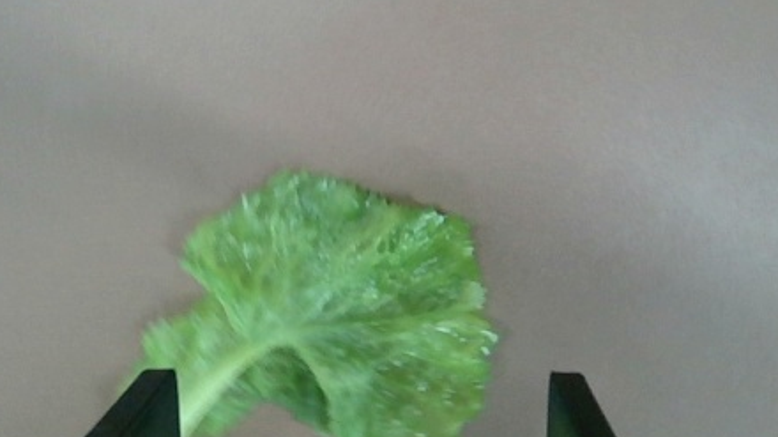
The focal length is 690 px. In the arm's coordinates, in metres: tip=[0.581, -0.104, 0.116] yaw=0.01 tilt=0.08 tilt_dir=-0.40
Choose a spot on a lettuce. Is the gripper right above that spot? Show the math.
Lettuce: pixel (338, 328)
Going straight down, the gripper lands at: (358, 279)
Error right in the picture ≈ -0.008 m
Error up in the picture ≈ -0.018 m
Picture right, in the arm's axes = (cos(yaw), sin(yaw)) = (cos(0.01), sin(0.01)) = (1.000, 0.010)
Picture up, in the arm's axes = (-sin(yaw), cos(yaw)) = (-0.010, 1.000)
Move = error right * picture right + error up * picture up = -0.008 * (1.000, 0.010) + (-0.018) * (-0.010, 1.000) = (-0.008, -0.018) m
Goal = tip + move = (0.581, -0.104) + (-0.008, -0.018) = (0.573, -0.122) m
Length of the move = sqrt((-0.008)^2 + (-0.018)^2) = 0.01970 m
Lined up (within 0.02 m)? 0.01970 < 0.02, so yes
